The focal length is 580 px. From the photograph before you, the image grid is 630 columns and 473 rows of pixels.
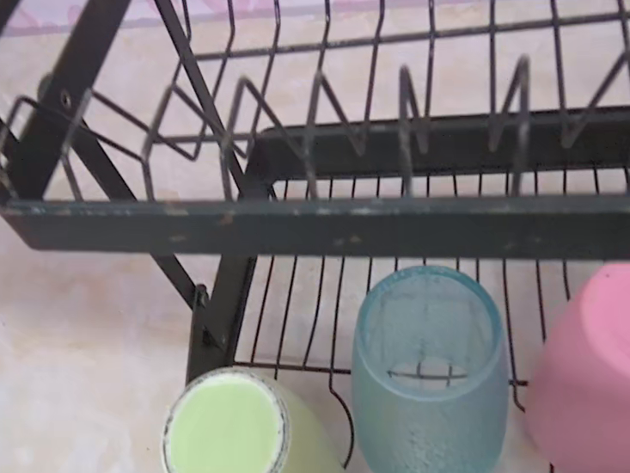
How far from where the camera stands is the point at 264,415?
9.41 inches

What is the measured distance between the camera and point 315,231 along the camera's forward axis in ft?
0.47

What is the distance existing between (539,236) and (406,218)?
2.9 centimetres

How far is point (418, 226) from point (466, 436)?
143 mm

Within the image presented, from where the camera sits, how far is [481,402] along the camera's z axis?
0.769ft

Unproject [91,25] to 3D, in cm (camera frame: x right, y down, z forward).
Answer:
(-8.4, -7.3, 21.5)

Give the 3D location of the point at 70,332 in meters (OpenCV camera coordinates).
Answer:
(-0.198, 0.073, 0.442)

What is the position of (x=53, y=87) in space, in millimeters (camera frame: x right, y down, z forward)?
(-88, -46, 190)

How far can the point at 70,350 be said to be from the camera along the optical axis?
0.43m

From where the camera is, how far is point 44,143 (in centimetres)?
18.1

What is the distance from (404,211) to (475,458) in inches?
7.00

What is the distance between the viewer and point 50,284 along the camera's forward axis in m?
0.47

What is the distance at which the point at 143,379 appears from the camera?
0.41 metres

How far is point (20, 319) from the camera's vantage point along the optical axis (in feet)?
1.50

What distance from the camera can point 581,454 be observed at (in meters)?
0.28
